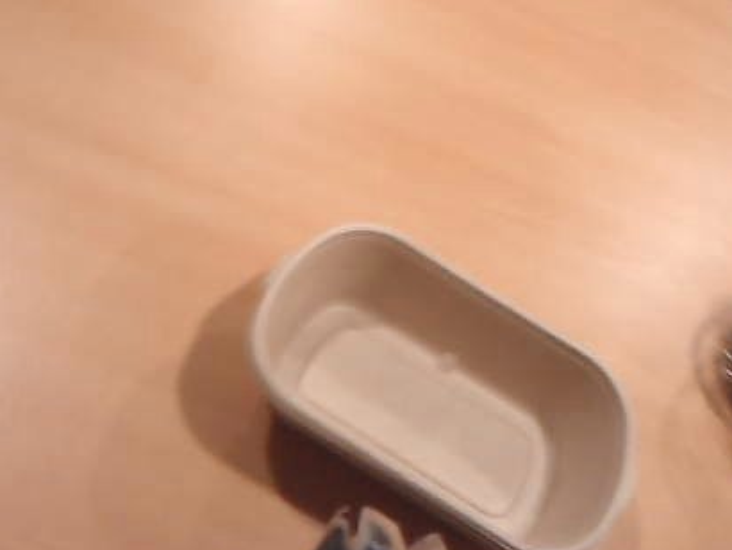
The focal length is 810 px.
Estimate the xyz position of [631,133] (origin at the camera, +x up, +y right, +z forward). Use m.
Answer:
(0.108, 0.201, 0.598)

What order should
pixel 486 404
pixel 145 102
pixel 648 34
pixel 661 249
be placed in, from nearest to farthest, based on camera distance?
1. pixel 486 404
2. pixel 145 102
3. pixel 661 249
4. pixel 648 34

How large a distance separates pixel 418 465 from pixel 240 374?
9.8cm

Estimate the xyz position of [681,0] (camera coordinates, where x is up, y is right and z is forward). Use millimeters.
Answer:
(257, 295, 729)

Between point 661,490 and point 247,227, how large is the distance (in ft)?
0.876

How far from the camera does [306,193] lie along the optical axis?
0.477m

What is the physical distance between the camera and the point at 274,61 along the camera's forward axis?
0.528 meters

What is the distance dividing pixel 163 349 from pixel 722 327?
34.6 centimetres

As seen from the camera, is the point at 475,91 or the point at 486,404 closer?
the point at 486,404

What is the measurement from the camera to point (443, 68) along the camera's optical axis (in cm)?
57.5

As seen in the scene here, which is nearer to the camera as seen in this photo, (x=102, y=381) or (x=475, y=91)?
(x=102, y=381)

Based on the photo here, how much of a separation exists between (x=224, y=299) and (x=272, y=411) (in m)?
0.066

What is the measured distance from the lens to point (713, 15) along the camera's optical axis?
732mm

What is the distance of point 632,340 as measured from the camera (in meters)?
0.488

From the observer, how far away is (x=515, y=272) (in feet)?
1.611

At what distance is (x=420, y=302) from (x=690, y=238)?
0.238 metres

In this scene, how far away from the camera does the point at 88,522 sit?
35.3 centimetres

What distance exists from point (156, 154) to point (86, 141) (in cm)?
3.6

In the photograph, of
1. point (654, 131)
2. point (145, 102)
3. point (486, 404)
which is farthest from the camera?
point (654, 131)

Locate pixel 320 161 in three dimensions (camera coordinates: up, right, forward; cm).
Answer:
(6.9, -2.8, 49.4)

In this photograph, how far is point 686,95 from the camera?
0.645 meters

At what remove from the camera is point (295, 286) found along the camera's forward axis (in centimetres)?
39.1
